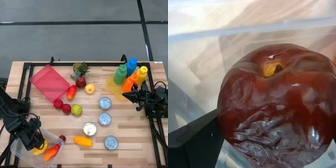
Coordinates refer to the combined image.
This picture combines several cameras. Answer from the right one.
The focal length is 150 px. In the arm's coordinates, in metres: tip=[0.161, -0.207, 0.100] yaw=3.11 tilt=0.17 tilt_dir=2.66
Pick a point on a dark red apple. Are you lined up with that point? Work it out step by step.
Dark red apple: pixel (280, 102)
Where the gripper would land: (280, 112)
Error right in the picture ≈ -0.008 m
Error up in the picture ≈ 0.026 m
Picture right, in the arm's axes = (cos(yaw), sin(yaw)) = (cos(3.11), sin(3.11)) = (-1.000, 0.032)
Picture up, in the arm's axes = (-sin(yaw), cos(yaw)) = (-0.032, -1.000)
Move = error right * picture right + error up * picture up = -0.008 * (-1.000, 0.032) + 0.026 * (-0.032, -1.000) = (0.007, -0.026) m
Target = tip + move = (0.161, -0.207) + (0.007, -0.026) = (0.168, -0.233) m
Length of the move = sqrt(0.007^2 + (-0.026)^2) = 0.027 m
Lined up (within 0.02 m)? 0.027 >= 0.02, so no
